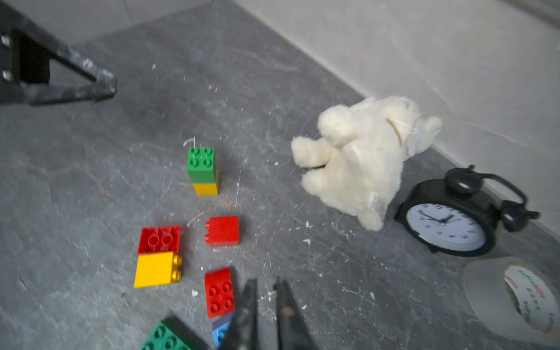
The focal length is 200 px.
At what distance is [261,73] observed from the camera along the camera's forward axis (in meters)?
0.452

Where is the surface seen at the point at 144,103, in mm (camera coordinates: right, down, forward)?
(-234, -125, 366)

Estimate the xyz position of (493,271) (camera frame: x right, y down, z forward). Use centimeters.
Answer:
(31.8, 12.6, 27.8)

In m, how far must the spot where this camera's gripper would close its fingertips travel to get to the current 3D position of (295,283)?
0.201

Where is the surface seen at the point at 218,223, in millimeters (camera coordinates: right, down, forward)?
(-68, 60, 261)

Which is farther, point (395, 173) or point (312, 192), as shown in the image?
point (312, 192)

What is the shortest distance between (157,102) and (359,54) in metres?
0.451

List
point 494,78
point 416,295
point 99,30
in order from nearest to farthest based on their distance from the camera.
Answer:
1. point 416,295
2. point 494,78
3. point 99,30

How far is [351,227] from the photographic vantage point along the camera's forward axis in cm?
31.9

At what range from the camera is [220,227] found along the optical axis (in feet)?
0.850

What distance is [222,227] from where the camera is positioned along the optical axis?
0.259 meters

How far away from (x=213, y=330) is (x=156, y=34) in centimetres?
56.5

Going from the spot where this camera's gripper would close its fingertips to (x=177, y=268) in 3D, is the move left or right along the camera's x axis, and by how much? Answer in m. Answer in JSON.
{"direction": "left", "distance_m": 0.117}

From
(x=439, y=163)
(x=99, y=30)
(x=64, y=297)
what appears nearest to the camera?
(x=64, y=297)

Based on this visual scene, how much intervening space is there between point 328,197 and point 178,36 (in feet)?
1.606

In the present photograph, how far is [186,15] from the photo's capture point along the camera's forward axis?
1.680 ft

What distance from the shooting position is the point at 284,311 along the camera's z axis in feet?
0.246

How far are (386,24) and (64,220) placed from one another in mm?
627

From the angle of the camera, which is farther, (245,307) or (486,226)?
(486,226)

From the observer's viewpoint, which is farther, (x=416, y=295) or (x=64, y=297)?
(x=416, y=295)

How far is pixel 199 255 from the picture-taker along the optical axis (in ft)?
0.882

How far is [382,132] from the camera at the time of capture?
26.8 cm

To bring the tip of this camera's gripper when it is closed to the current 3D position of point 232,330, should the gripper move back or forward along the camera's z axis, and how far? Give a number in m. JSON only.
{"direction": "back", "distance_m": 0.029}

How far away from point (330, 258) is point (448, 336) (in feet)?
0.603

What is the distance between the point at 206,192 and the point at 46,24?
53.3cm

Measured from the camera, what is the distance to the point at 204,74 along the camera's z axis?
42.3cm

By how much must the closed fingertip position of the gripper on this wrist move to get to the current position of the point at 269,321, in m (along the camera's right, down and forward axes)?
(0.000, 0.122, 0.152)
